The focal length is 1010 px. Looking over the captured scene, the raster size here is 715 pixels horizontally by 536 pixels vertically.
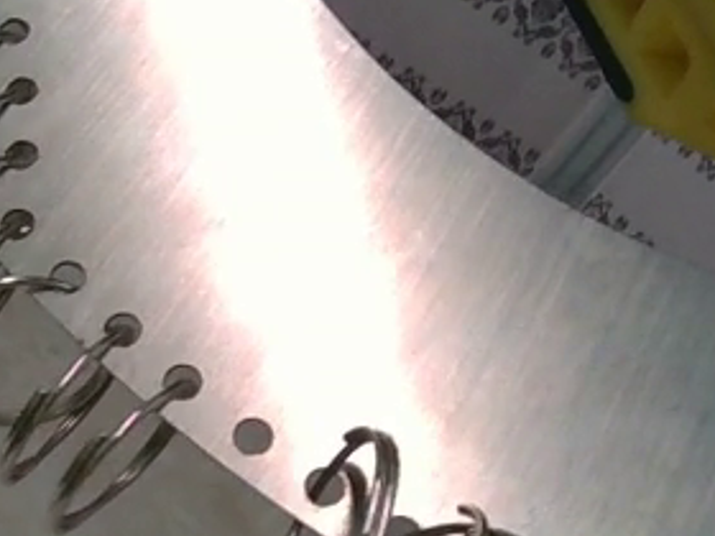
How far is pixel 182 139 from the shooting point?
0.409 feet

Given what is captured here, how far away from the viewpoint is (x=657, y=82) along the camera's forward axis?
15.1cm

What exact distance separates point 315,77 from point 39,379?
48.5 centimetres

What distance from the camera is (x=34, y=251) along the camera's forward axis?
115 mm

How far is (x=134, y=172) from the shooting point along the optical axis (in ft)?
0.399

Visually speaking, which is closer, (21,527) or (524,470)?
(524,470)

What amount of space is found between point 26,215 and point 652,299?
7.7 centimetres

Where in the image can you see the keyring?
(353, 468)

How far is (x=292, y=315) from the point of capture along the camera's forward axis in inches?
4.66

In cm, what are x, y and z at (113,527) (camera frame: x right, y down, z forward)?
(-12.7, 13.4, 50.8)

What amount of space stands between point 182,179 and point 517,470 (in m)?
0.053

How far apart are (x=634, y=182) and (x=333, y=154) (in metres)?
0.778

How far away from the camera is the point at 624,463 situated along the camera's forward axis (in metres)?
0.118

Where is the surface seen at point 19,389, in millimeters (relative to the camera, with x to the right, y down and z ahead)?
(-191, 68, 552)

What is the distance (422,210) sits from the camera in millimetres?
127

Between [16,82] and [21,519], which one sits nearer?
[16,82]

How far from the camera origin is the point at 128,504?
53.3cm

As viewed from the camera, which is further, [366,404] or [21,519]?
[21,519]
